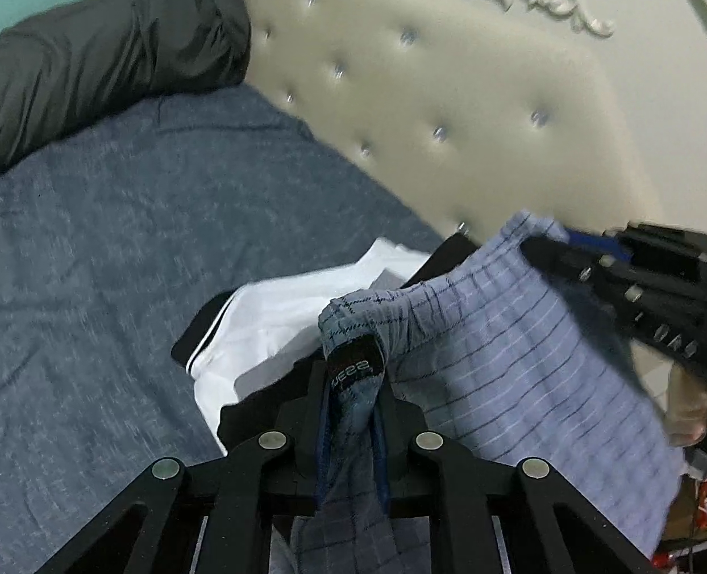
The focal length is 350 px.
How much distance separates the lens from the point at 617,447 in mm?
128

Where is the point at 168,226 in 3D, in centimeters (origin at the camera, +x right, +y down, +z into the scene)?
(-24.8, -8.0, 41.8)

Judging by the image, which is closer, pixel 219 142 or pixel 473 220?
pixel 473 220

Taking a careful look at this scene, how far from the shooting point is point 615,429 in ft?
0.435

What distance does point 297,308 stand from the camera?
0.290 m

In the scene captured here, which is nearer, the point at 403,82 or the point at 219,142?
the point at 403,82

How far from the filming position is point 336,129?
53.4 cm

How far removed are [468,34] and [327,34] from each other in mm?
231

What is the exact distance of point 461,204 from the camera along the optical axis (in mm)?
455

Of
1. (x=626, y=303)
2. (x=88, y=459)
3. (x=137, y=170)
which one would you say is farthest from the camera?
(x=137, y=170)

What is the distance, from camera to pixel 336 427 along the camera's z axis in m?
0.105

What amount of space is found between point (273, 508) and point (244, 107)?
65.8 centimetres

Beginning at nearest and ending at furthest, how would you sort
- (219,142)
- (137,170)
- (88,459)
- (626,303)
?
(626,303)
(88,459)
(137,170)
(219,142)

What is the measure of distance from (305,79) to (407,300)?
526 mm

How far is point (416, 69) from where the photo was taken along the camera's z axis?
38.5 centimetres

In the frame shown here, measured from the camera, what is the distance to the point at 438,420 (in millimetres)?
135

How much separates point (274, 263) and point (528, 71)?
38.5 centimetres

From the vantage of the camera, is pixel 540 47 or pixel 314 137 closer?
pixel 540 47

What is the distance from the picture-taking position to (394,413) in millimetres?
93

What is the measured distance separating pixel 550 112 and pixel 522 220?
0.777ft

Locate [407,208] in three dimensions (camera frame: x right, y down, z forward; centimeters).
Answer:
(8.2, -11.9, 51.6)

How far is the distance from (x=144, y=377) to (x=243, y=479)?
0.324 m

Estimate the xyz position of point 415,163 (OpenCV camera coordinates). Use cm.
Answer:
(8.9, -17.5, 47.0)
